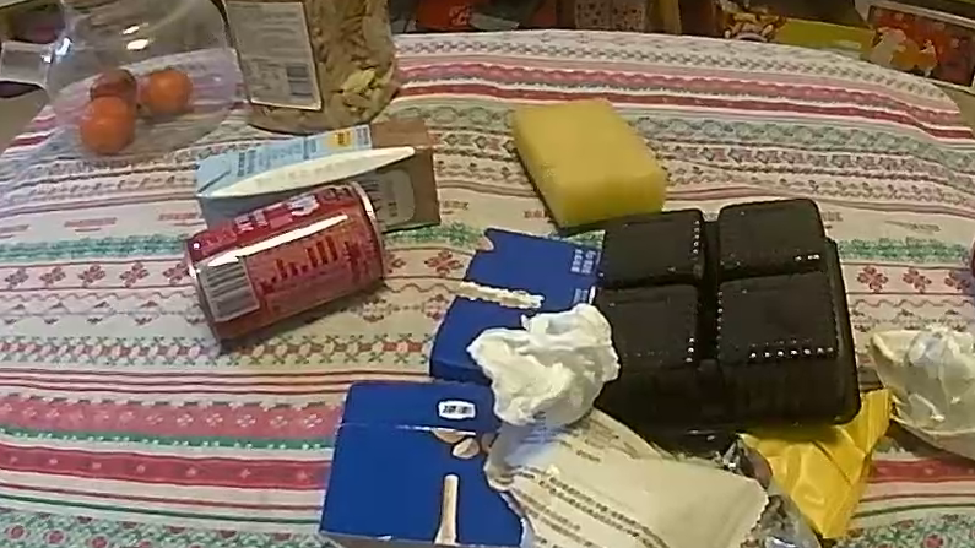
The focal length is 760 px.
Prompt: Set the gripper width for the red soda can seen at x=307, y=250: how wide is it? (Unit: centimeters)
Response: 4.9 centimeters

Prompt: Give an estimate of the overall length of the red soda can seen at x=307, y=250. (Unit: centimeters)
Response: 8.3 centimeters

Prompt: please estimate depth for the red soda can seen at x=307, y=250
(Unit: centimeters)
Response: 31.6 centimeters

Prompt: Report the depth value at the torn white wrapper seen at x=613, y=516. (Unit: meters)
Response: 0.237 meters

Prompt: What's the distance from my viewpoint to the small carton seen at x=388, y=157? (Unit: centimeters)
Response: 34.9 centimeters

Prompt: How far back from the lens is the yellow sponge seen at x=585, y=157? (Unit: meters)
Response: 0.388 meters

